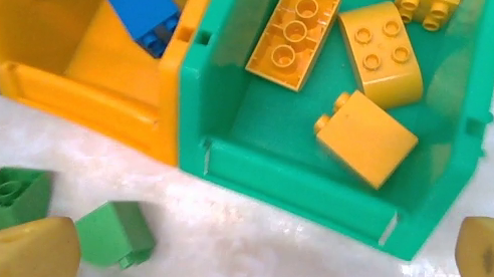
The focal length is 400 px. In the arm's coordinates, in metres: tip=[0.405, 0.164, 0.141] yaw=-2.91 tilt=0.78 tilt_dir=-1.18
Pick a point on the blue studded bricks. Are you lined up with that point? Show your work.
Blue studded bricks: at (146, 9)
Going straight down, the gripper lands at: (305, 226)
Offset right in the picture ≈ -0.086 m
Offset up in the picture ≈ 0.120 m
Picture right, in the arm's axes = (cos(yaw), sin(yaw)) = (cos(-2.91), sin(-2.91)) = (-0.973, -0.230)
Picture up, in the arm's axes = (-sin(yaw), cos(yaw)) = (0.230, -0.973)
Move = offset right · picture right + offset up · picture up = -0.086 · (-0.973, -0.230) + 0.120 · (0.230, -0.973) = (0.111, -0.097) m
New position = tip + move = (0.405, 0.164) + (0.111, -0.097) = (0.516, 0.067) m
Length of the move = √(0.111² + (-0.097)²) = 0.147 m
Lined up (within 0.02 m)? 0.147 ≥ 0.02, so no
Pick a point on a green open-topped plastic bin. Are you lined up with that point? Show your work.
Green open-topped plastic bin: at (286, 180)
Going straight down, the gripper lands at: (305, 226)
Offset right in the picture ≈ -0.005 m
Offset up in the picture ≈ 0.021 m
Picture right, in the arm's axes = (cos(yaw), sin(yaw)) = (cos(-2.91), sin(-2.91)) = (-0.973, -0.230)
Picture up, in the arm's axes = (-sin(yaw), cos(yaw)) = (0.230, -0.973)
Move = offset right · picture right + offset up · picture up = -0.005 · (-0.973, -0.230) + 0.021 · (0.230, -0.973) = (0.010, -0.019) m
New position = tip + move = (0.405, 0.164) + (0.010, -0.019) = (0.415, 0.145) m
Length of the move = √(0.010² + (-0.019)²) = 0.021 m
Lined up (within 0.02 m)? 0.021 ≥ 0.02, so no
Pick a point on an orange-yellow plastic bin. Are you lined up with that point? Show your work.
Orange-yellow plastic bin: at (74, 99)
Going straight down, the gripper lands at: (305, 226)
Offset right in the picture ≈ -0.118 m
Offset up in the picture ≈ 0.065 m
Picture right, in the arm's axes = (cos(yaw), sin(yaw)) = (cos(-2.91), sin(-2.91)) = (-0.973, -0.230)
Picture up, in the arm's axes = (-sin(yaw), cos(yaw)) = (0.230, -0.973)
Move = offset right · picture right + offset up · picture up = -0.118 · (-0.973, -0.230) + 0.065 · (0.230, -0.973) = (0.130, -0.036) m
New position = tip + move = (0.405, 0.164) + (0.130, -0.036) = (0.535, 0.128) m
Length of the move = √(0.130² + (-0.036)²) = 0.135 m
Lined up (within 0.02 m)? 0.135 ≥ 0.02, so no
